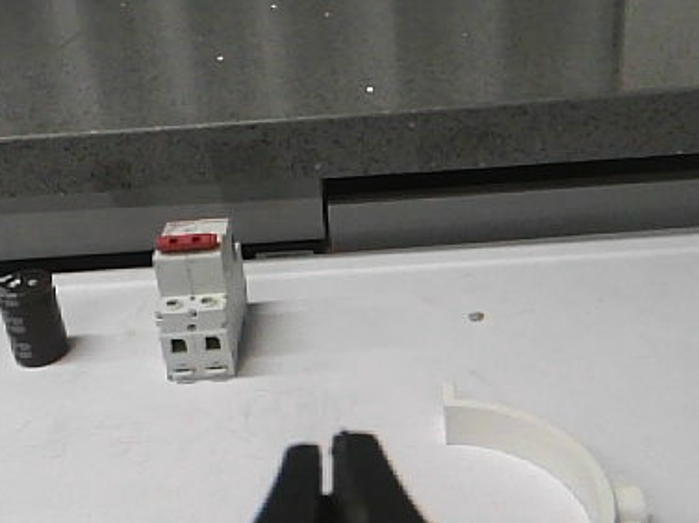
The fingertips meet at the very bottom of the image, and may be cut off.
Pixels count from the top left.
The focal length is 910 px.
Query: Compared with the jaws, is the breaker on the left or the right?
Result: Left
Query: How far laterally do the gripper fingers have to travel to be aligned with the cylinder?
Result: 6.4 inches to the left
Query: Forward distance along the approach axis, fingertips to the cylinder?
Result: Around 13.8 inches
